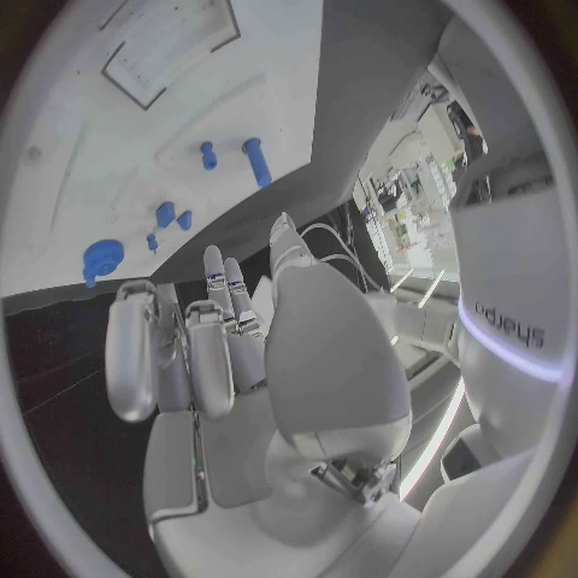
How far off is the point at column 218, row 224 from the point at column 192, row 223 in cm? Format: JSON
Answer: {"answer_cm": 7.6}
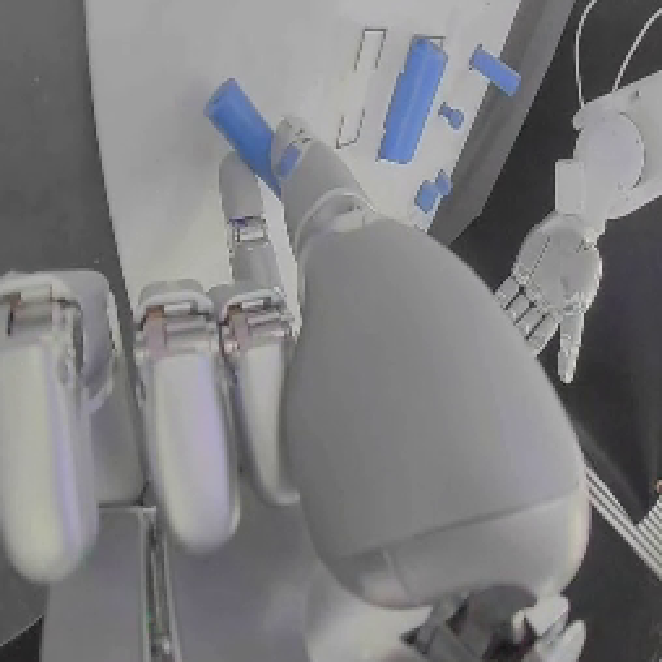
How far off is the point at column 92, row 162 from the point at column 170, row 56 in cm? Format: JSON
Answer: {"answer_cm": 4.2}
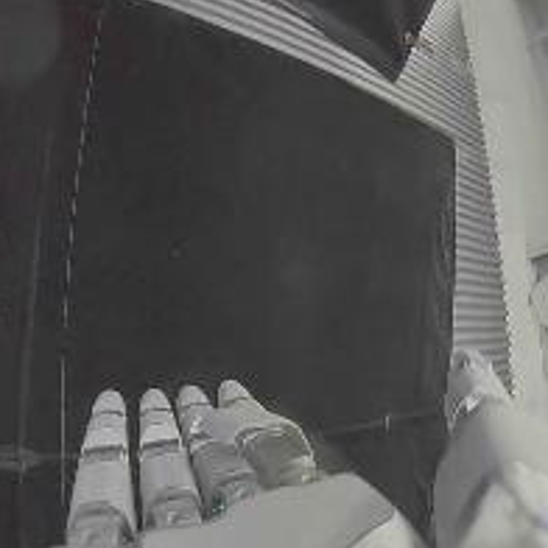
How far off is the point at column 437, row 381 from the point at column 233, row 255 in cm? Format: JSON
Answer: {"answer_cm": 67.4}
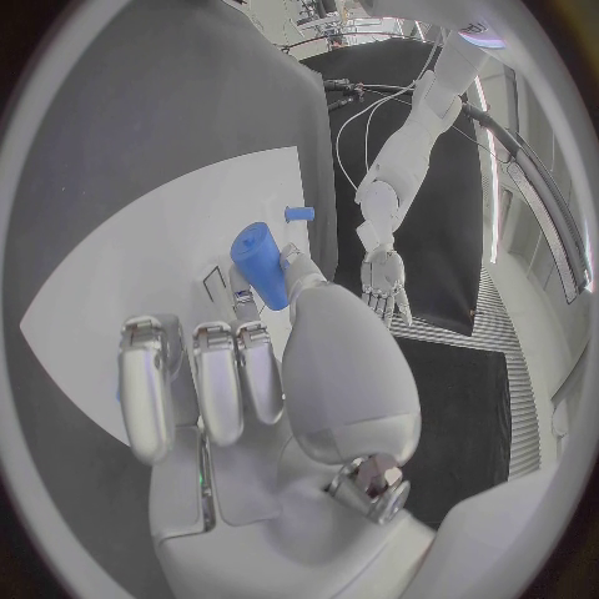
How far off is the point at column 242, row 182 from the point at column 185, row 307 in cm? Format: JSON
Answer: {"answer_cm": 12.6}
